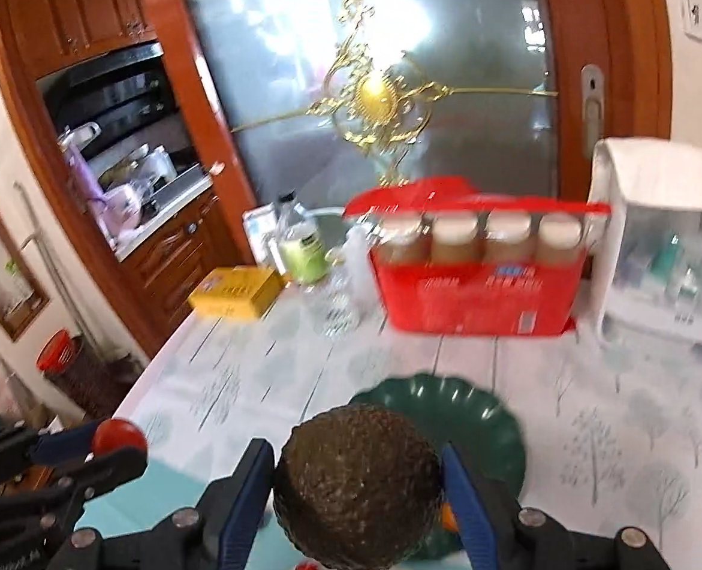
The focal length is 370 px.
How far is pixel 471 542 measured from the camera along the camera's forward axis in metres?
0.07

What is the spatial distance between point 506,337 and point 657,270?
257mm

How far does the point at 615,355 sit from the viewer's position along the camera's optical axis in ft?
1.40

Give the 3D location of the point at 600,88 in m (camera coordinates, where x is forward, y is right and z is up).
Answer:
(0.401, 0.366, 0.320)

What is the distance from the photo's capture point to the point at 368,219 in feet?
1.51

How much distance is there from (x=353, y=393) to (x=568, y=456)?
0.30 metres

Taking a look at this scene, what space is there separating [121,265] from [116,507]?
105.5cm

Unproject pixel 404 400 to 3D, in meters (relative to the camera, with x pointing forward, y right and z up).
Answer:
(0.446, 0.068, -0.146)

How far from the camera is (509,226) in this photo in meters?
0.41

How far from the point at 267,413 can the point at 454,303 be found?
307mm

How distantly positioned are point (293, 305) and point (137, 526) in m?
0.48

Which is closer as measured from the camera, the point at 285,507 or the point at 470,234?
the point at 285,507

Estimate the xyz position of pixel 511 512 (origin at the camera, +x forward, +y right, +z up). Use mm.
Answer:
(70, 40, -54)

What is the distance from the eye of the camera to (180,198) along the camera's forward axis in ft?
5.18

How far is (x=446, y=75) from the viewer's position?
1.648 ft

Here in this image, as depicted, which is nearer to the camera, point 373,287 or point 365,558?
point 365,558

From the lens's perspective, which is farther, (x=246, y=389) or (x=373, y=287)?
(x=373, y=287)

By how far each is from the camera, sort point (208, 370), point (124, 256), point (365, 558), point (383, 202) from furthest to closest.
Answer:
point (124, 256) > point (208, 370) > point (383, 202) > point (365, 558)

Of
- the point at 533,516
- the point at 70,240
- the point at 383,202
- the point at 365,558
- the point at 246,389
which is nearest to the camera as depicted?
the point at 533,516

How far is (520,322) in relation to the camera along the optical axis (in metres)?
0.48

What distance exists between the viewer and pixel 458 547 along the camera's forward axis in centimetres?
27.5

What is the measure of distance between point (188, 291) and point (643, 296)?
67.38 inches

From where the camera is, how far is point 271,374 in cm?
55.6
